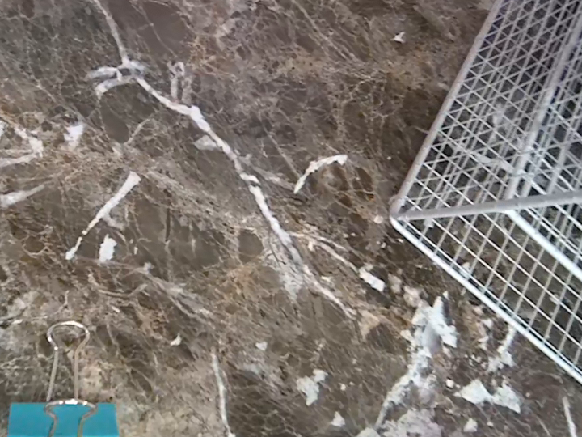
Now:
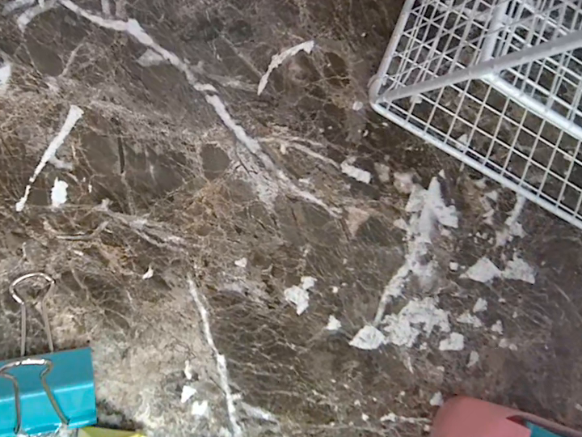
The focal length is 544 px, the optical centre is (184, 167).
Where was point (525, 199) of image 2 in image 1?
[515, 331]
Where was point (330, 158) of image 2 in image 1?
[350, 262]
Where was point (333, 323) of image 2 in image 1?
[338, 419]
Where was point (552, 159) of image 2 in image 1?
[541, 298]
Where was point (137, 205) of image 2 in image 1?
[176, 273]
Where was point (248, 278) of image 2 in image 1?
[266, 362]
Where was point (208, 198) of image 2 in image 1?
[239, 279]
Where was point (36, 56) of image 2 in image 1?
[107, 122]
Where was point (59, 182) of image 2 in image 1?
[108, 239]
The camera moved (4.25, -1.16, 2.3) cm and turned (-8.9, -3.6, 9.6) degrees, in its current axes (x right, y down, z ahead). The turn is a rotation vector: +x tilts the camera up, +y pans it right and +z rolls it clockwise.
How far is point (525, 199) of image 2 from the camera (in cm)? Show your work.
Match in image 1: (515, 331)
Lens distortion: small, but non-square pixels can throw off triangulation
Depth by eye ≈ 31.2 cm
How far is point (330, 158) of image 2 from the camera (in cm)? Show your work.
Match in image 1: (350, 262)
Lens distortion: small
With the camera's turn undone = (350, 262) rotated by (8.9, 3.6, -9.6) degrees = (393, 146)
Disparity in x = 393 - 330 = 63 px
Pixels from centre = 393 - 184 = 209 px
Depth = (focal length × move right - pixels from centre × move ahead) / disparity = (544 × 4.25 - 209 × 2.3) / 63 = (2312 - 480.7) / 63 = 1831.3 / 63 = 29.1 cm
